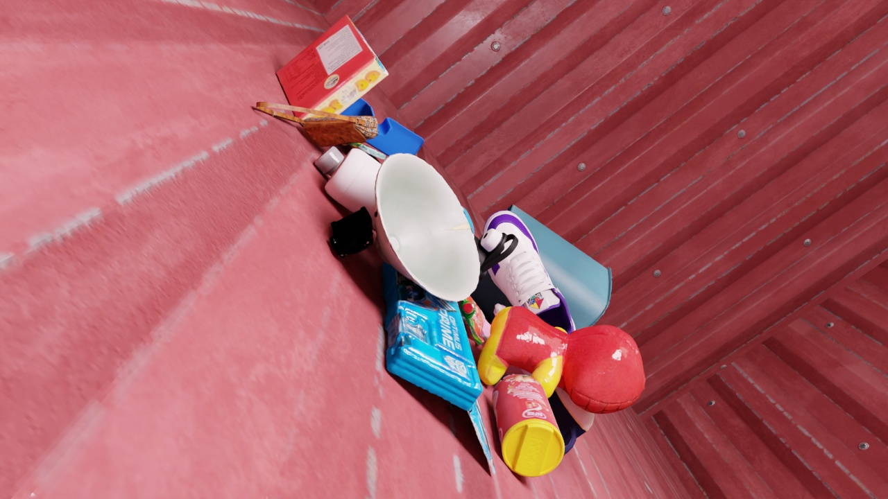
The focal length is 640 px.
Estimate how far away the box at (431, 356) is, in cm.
68.5
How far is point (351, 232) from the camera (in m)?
0.655
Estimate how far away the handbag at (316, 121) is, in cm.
81.5
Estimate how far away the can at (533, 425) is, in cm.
73.0
